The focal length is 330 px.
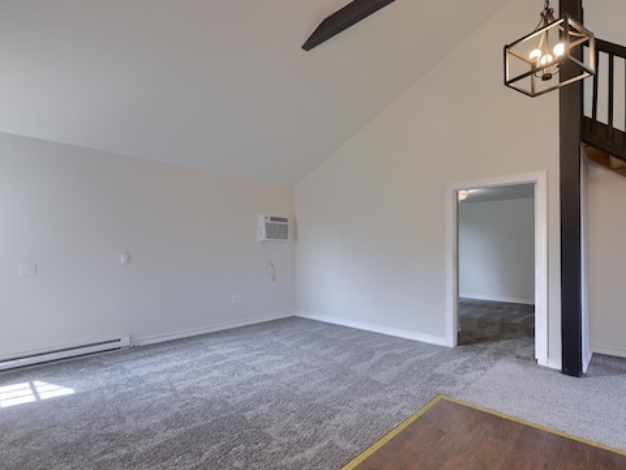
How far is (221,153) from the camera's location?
468 centimetres

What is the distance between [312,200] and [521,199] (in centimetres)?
519

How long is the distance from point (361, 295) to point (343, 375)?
6.42 ft

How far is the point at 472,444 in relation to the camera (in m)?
2.02

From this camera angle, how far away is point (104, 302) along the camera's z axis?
3941 millimetres

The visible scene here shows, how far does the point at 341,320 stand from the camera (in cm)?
526

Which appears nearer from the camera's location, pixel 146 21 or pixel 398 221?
pixel 146 21

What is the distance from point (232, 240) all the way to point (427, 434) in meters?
3.89

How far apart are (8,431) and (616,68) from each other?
6.51 metres

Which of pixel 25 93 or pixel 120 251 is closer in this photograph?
pixel 25 93

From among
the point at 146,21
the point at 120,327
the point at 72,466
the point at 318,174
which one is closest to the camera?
the point at 72,466

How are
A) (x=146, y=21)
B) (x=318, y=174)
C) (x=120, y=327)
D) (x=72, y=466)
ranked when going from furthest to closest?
(x=318, y=174), (x=120, y=327), (x=146, y=21), (x=72, y=466)

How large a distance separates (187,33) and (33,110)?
1.73m

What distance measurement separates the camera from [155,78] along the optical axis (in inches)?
130

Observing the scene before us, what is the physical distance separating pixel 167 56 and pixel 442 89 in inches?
129

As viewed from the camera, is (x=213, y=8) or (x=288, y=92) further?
(x=288, y=92)

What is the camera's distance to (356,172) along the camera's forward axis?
203 inches

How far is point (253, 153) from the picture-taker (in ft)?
16.0

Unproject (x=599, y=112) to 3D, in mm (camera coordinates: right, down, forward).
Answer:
(3169, -1339, 3654)

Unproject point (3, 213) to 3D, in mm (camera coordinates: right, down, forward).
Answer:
(-3191, -213, 3364)

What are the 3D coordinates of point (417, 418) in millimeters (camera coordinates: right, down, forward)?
(777, 1359, 2349)

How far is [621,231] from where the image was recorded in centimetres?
363

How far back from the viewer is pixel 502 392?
9.08 ft
